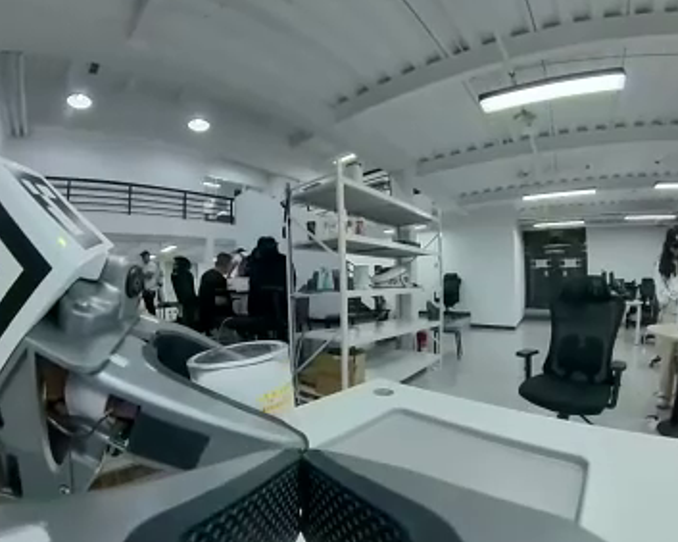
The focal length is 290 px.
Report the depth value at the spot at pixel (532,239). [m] 4.818 m
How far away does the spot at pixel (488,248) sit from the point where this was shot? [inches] 188.9 in
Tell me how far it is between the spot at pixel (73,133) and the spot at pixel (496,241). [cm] 771.4 cm
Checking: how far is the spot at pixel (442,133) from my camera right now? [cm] 265.4 cm
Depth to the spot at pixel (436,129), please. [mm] 2581 mm
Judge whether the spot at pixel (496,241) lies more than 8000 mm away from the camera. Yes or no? no
